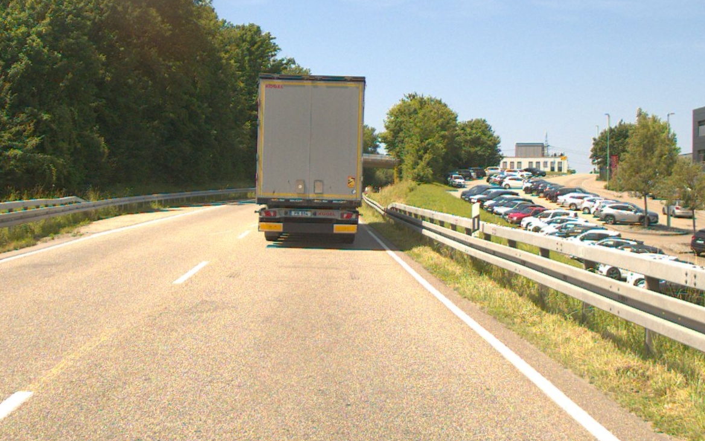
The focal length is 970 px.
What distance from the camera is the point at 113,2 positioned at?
59188mm

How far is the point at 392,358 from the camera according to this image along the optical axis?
9.12m

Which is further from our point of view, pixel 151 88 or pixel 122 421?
pixel 151 88

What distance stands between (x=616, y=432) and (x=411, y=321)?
5.30m

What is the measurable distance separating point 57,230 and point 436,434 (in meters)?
25.6

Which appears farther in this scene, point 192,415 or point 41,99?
point 41,99

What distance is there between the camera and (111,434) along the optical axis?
6.31m

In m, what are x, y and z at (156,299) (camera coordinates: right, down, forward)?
(-2.71, 1.04, 13.39)

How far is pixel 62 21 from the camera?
159ft

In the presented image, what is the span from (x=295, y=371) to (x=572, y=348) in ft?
9.64

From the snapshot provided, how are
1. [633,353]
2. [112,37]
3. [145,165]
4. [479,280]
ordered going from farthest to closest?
[145,165] → [112,37] → [479,280] → [633,353]

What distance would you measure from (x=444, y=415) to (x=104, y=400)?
2465mm

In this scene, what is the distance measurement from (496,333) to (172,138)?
67.6 m

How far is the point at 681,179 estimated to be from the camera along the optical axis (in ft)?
212

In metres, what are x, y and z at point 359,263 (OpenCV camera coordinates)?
(0.14, 0.85, 20.34)

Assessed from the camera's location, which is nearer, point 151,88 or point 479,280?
point 479,280

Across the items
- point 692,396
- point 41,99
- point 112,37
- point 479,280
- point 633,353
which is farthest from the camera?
point 112,37

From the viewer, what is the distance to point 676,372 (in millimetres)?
8154

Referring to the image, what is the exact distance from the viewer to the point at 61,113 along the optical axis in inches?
1829

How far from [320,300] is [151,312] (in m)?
2.65

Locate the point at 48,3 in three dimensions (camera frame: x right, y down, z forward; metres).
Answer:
(-15.27, -10.37, 48.22)

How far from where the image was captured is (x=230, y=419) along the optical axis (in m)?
6.61

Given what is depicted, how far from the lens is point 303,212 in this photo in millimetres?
26231
